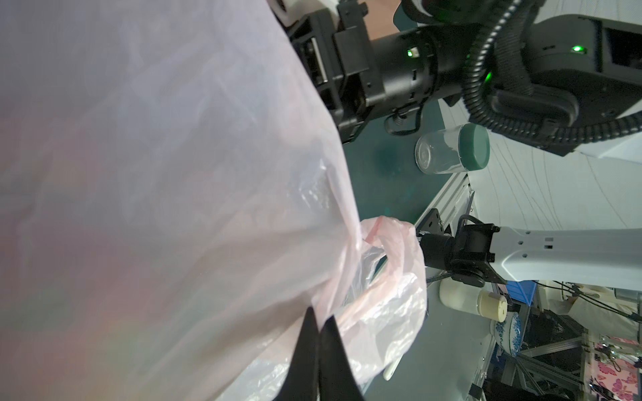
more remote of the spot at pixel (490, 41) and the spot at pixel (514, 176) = spot at pixel (514, 176)
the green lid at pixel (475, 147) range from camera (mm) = 391
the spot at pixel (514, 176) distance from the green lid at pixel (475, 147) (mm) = 277
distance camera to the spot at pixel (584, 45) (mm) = 136
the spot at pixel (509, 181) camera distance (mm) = 576
